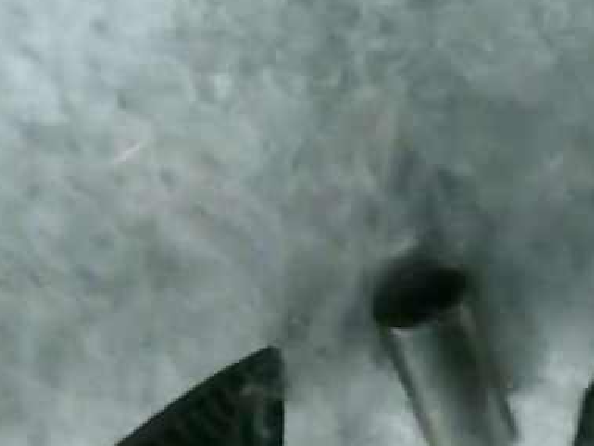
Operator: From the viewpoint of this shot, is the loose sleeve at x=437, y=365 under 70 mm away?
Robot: Nope.
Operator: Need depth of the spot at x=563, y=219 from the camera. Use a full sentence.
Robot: Looking through the camera, the spot at x=563, y=219 is about 131 mm away.
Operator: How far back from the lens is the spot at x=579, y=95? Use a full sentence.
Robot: The spot at x=579, y=95 sits 123 mm from the camera.
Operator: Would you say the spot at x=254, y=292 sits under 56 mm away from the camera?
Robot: Nope.
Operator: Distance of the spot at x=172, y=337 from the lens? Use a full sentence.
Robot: The estimated depth of the spot at x=172, y=337 from the camera is 133 mm.
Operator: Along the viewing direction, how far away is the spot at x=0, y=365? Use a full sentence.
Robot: The camera is separated from the spot at x=0, y=365 by 133 mm.
